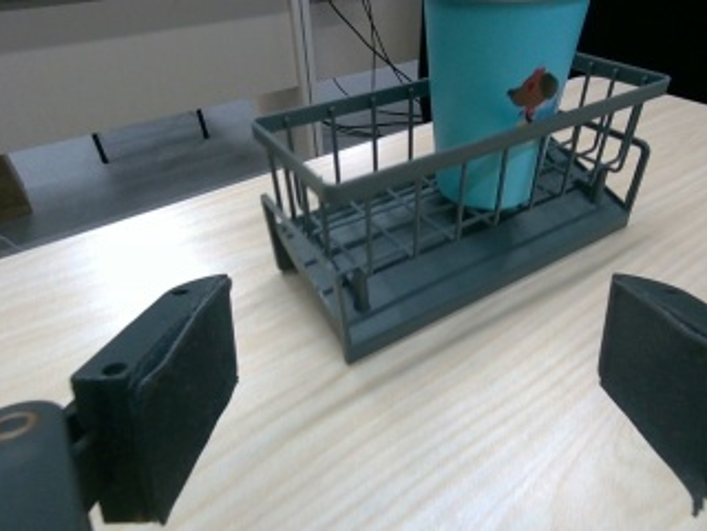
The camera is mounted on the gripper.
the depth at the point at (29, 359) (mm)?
273mm
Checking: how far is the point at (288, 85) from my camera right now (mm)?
1623mm
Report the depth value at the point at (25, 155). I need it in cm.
213.2cm
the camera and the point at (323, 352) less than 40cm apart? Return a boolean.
true
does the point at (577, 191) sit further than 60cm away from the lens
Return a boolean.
false
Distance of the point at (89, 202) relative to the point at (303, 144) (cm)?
80.0cm
